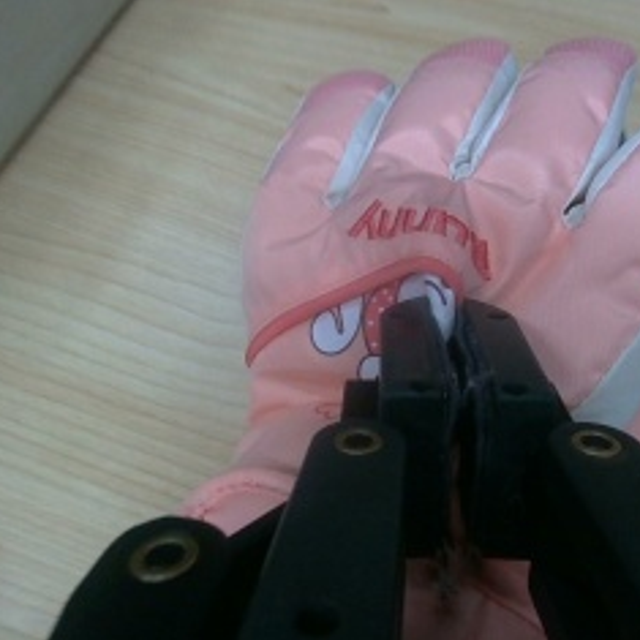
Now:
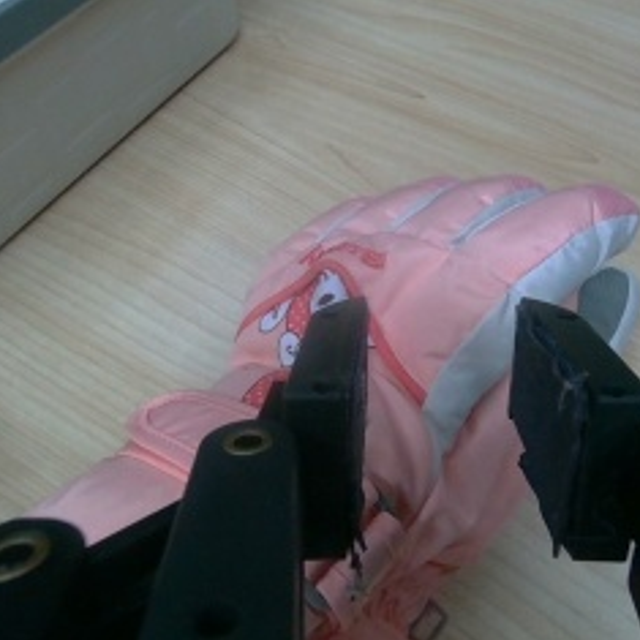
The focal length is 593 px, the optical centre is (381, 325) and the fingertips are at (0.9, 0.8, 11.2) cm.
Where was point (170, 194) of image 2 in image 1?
[109, 179]
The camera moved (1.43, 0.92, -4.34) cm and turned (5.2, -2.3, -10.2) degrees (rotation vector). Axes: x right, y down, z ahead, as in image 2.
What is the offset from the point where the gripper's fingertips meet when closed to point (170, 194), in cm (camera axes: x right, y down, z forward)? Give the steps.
In image 1: (109, 179)
Lens distortion: small
Without the rotation = (109, 179) rotated by (-5.2, 2.3, 10.2) degrees = (167, 195)
Shift in x = 167 - 170 = -3 px, too small to triangulate
Depth by eye ≈ 28.6 cm
Right of the camera = (x - centre x) · depth / focal length = (170 - 381) · 28.6 / 593 = -10.2 cm
Down from the camera = (y - centre y) · depth / focal length = (194 - 325) · 28.6 / 593 = -6.3 cm
Offset = (right, down, depth) - fingertips = (-10.2, -6.3, 28.6) - (0.9, 0.8, 11.2) = (-11.1, -7.1, 17.4) cm
Would closing now pinch that exact spot? no
